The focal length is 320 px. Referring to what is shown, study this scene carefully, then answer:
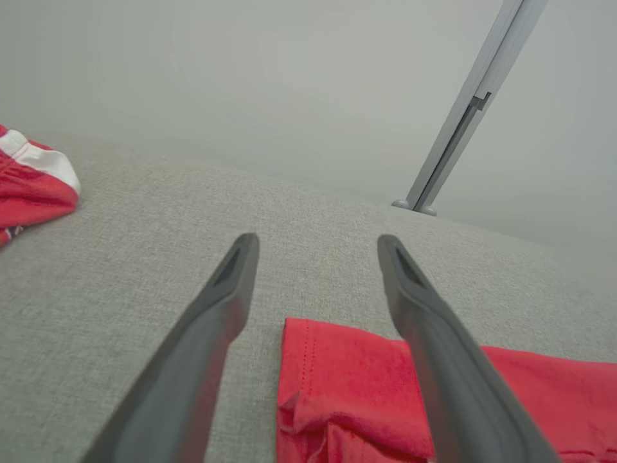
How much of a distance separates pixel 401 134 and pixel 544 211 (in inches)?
15.70

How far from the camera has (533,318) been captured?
0.878 feet

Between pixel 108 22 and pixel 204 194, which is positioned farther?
pixel 108 22

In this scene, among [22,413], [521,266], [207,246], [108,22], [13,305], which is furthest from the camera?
[108,22]

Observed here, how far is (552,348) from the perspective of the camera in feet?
0.789

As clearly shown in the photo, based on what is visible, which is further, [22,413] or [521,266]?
[521,266]

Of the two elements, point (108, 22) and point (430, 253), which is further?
point (108, 22)

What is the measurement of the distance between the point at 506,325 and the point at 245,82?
559 mm

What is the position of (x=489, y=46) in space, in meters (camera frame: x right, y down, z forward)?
(0.318, -0.326, 0.521)

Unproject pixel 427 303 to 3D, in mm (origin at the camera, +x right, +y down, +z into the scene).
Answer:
(29, 17, 76)

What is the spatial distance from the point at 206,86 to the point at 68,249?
472 mm

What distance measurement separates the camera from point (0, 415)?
0.138 m

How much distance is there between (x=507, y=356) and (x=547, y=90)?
58.1 centimetres

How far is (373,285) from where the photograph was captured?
9.98 inches

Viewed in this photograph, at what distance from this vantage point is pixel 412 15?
0.504 m

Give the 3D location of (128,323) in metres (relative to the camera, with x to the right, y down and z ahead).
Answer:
(-0.101, 0.051, 0.183)

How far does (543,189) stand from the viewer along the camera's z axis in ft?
2.185

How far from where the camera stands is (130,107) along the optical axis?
62.5 centimetres

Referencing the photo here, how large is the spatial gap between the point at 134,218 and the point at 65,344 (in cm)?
11.2

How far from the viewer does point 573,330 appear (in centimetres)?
26.7

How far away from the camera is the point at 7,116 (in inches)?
25.68

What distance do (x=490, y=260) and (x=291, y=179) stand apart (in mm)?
452

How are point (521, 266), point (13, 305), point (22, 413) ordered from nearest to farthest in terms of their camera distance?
point (22, 413) < point (13, 305) < point (521, 266)
